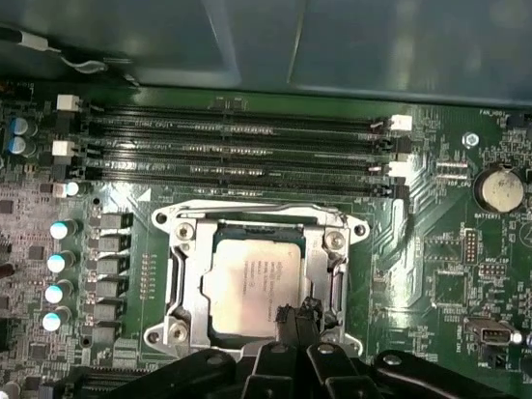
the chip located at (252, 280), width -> approximately 0.044 m
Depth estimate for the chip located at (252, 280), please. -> approximately 0.175 m
